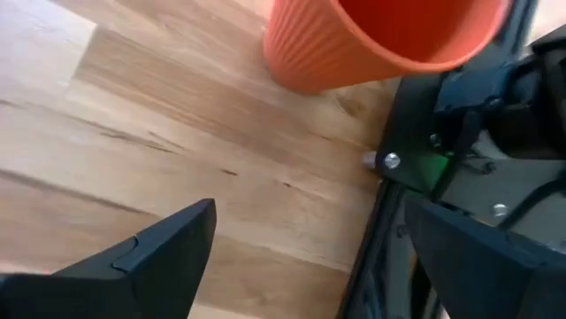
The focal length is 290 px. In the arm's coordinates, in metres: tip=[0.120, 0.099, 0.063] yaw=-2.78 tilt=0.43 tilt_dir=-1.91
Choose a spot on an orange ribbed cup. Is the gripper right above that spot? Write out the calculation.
Orange ribbed cup: pixel (317, 44)
Going straight down, the gripper lands at: (268, 185)
Offset right in the picture: about 0.000 m
Offset up in the picture: about 0.061 m
Picture right, in the arm's axes = (cos(yaw), sin(yaw)) = (cos(-2.78), sin(-2.78)) = (-0.935, -0.354)
Picture up, in the arm's axes = (-sin(yaw), cos(yaw)) = (0.354, -0.935)
Move = offset right * picture right + offset up * picture up = 0.000 * (-0.935, -0.354) + 0.061 * (0.354, -0.935) = (0.022, -0.057) m
Target = tip + move = (0.120, 0.099) + (0.022, -0.057) = (0.142, 0.042) m
Distance to move = sqrt(0.022^2 + (-0.057)^2) = 0.061 m
Lined up (within 0.02 m)? 0.061 >= 0.02, so no
